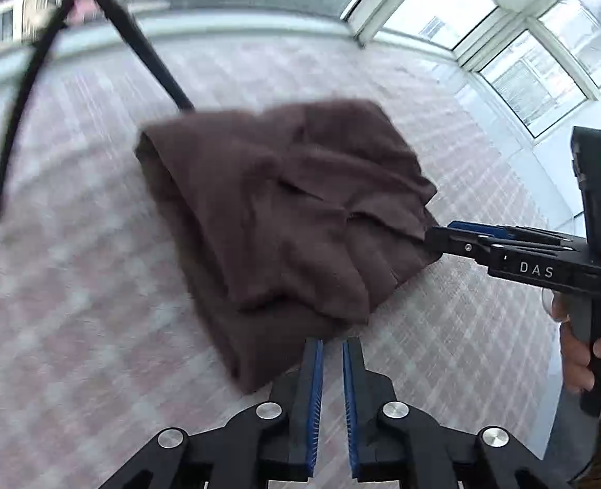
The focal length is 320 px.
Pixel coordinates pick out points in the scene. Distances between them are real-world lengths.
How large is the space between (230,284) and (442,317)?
24.0cm

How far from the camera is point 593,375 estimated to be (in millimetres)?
135

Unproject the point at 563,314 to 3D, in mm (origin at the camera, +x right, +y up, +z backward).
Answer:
(170, -44, -154)

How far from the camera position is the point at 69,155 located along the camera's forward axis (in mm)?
227

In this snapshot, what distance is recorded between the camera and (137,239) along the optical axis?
228 millimetres

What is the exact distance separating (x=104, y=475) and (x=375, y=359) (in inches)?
9.59

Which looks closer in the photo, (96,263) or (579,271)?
(579,271)

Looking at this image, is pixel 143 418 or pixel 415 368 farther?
pixel 415 368

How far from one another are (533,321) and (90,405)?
0.582 m

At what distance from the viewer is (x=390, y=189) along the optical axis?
308mm

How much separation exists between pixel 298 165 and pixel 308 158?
0.044ft

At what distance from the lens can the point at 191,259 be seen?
0.221 metres

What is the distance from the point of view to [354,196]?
0.928ft

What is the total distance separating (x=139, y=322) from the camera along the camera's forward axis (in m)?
0.205

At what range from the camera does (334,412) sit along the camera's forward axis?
0.231 metres

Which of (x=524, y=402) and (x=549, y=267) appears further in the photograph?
(x=524, y=402)

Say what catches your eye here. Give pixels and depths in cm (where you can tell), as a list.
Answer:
- black tripod (48, 37)
- pink checked blanket (52, 326)
- dark brown fleece garment (287, 216): 24.1 cm

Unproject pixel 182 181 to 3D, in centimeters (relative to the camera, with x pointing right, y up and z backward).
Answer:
(-8.6, 4.6, -22.1)
